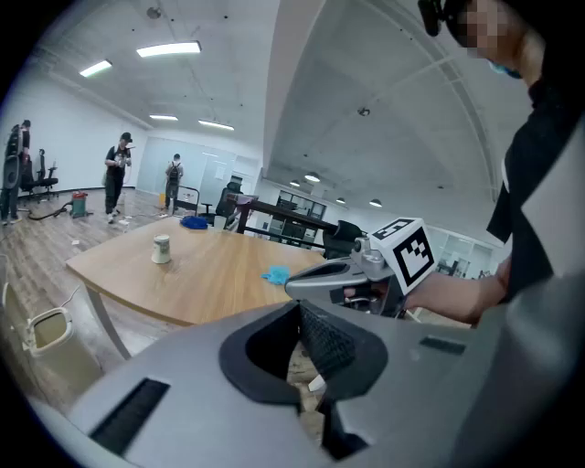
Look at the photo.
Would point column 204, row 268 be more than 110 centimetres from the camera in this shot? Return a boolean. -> false
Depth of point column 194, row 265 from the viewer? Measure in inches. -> 18.2 inches
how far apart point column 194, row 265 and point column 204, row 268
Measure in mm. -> 42 millimetres
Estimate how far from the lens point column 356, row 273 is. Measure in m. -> 0.184 metres
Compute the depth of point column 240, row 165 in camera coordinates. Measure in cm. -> 493.1 centimetres
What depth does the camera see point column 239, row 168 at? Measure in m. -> 4.943 metres
